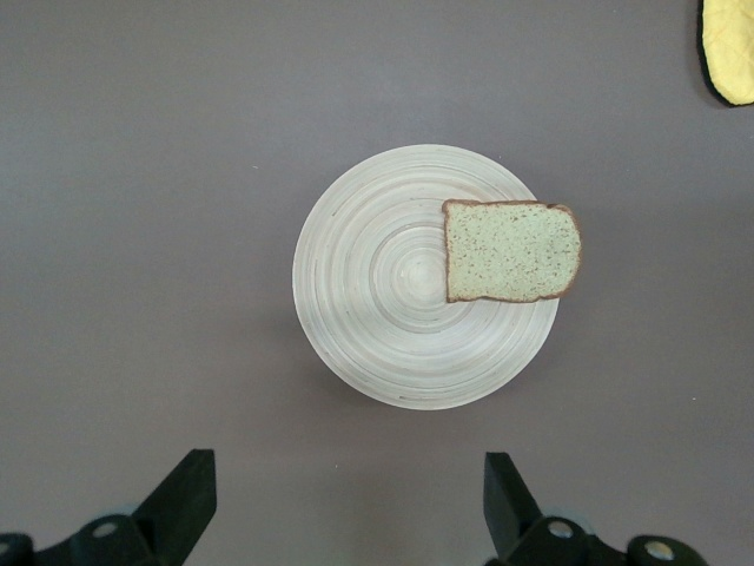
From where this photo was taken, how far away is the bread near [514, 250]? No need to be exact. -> around 487 mm
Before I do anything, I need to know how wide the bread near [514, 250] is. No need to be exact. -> around 137 mm
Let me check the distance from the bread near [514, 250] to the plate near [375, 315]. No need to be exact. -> around 175 mm
